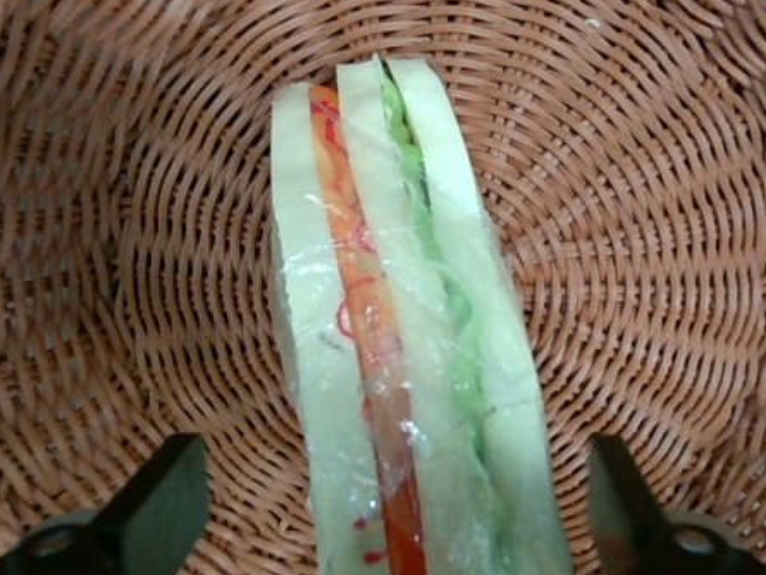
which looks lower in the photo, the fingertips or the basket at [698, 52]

The fingertips.

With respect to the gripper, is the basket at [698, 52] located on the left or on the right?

Right.

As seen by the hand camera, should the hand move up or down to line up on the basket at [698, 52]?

Up.

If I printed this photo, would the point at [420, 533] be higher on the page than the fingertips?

No.

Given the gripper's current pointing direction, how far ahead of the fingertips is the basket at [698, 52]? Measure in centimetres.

5.8 centimeters.

